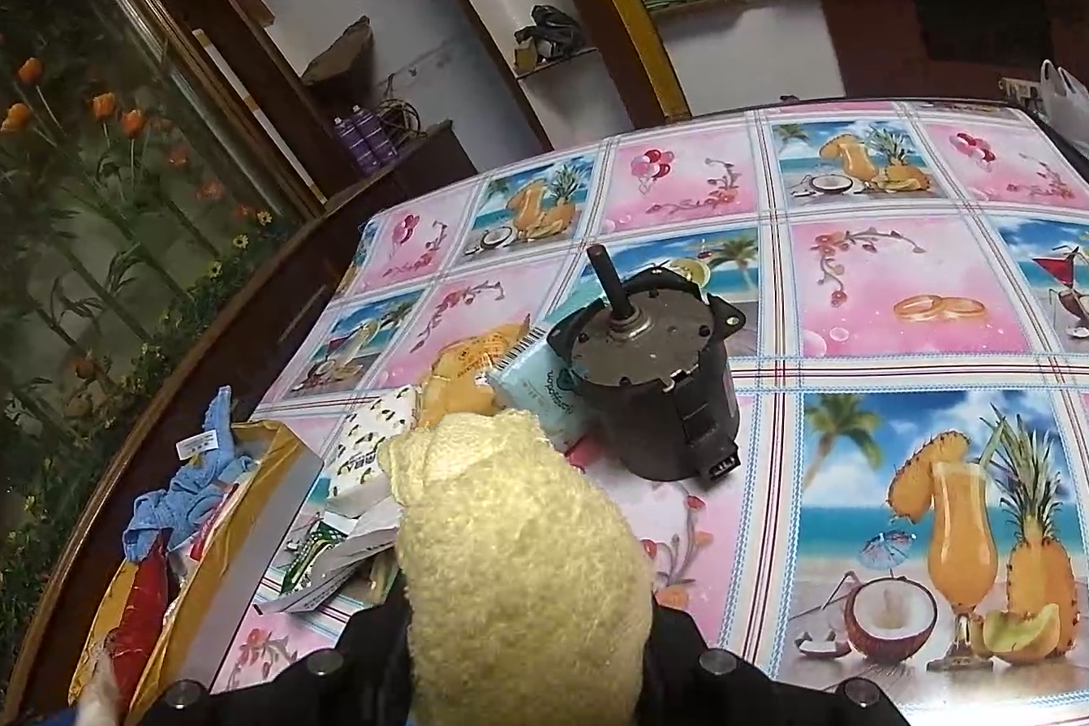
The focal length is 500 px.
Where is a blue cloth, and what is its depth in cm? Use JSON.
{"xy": [203, 481], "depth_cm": 34.9}
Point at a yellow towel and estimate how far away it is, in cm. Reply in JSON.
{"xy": [519, 603], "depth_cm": 7.7}
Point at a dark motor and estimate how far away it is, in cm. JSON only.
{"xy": [657, 392], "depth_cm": 16.1}
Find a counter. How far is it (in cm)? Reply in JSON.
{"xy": [893, 376], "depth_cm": 17.2}
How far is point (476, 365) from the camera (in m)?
0.26
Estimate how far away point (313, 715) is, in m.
0.06
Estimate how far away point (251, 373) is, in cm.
110.7
